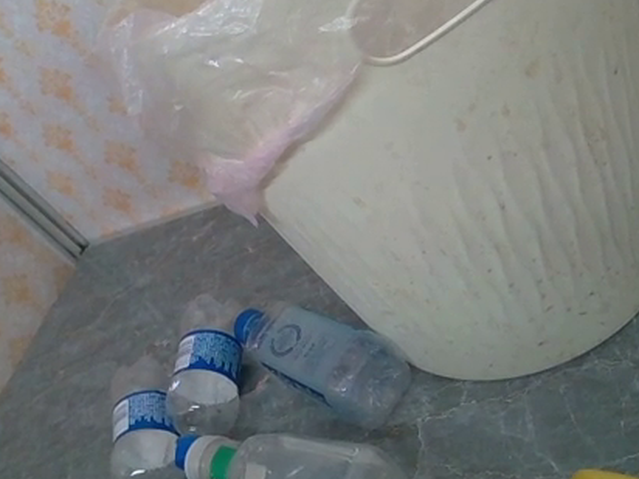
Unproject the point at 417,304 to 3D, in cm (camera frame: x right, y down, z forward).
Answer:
(5.6, 3.8, 35.3)

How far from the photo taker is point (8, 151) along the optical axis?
860 mm

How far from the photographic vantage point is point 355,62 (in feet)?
0.774

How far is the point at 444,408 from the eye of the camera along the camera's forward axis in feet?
1.347

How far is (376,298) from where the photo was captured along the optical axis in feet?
1.199

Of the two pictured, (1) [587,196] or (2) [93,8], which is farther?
(2) [93,8]

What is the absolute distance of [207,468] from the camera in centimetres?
41.7

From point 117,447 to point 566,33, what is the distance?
420 millimetres

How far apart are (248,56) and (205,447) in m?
0.303

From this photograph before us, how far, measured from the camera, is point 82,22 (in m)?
0.674

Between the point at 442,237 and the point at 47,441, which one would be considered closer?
the point at 442,237

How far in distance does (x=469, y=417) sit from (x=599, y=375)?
81 mm

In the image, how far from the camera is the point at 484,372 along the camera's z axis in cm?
40.0

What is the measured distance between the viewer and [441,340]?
38.0 cm

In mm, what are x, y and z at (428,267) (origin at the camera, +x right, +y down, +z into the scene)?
(57, 15, 325)

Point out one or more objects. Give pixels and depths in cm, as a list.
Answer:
- cream bin [498,183]: 28.9 cm
- pale pink liner [234,59]: 23.2 cm

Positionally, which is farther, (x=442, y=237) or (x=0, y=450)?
(x=0, y=450)

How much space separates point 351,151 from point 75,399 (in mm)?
525
